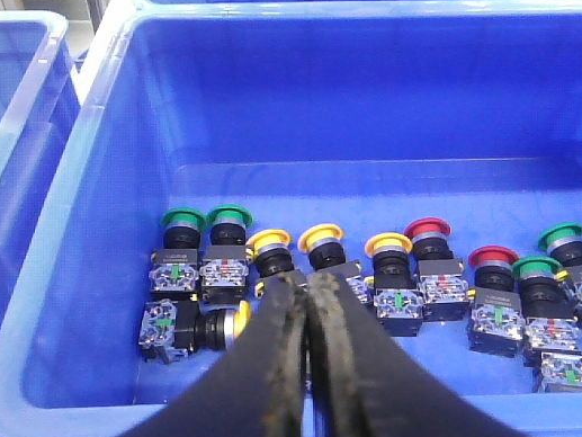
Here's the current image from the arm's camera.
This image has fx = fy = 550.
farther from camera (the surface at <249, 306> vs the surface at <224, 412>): the surface at <249, 306>
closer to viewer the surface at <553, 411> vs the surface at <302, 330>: the surface at <302, 330>
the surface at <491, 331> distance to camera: 39.4 centimetres
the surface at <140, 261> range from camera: 41.4 centimetres
